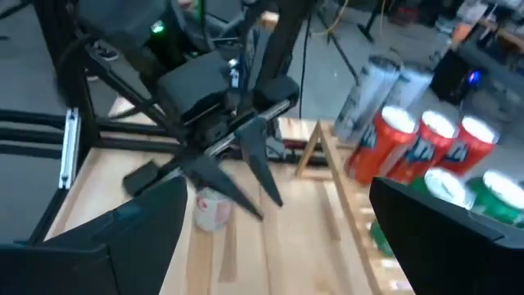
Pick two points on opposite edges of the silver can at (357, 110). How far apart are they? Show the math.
True span ≈ 16.0 cm
Edge pixels: (340, 139), (388, 58)
Apparent span = √((388 − 340)² + (139 − 58)²) = 94 px
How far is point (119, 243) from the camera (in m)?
0.063
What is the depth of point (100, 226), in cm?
6.6
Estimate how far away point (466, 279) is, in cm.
6.5
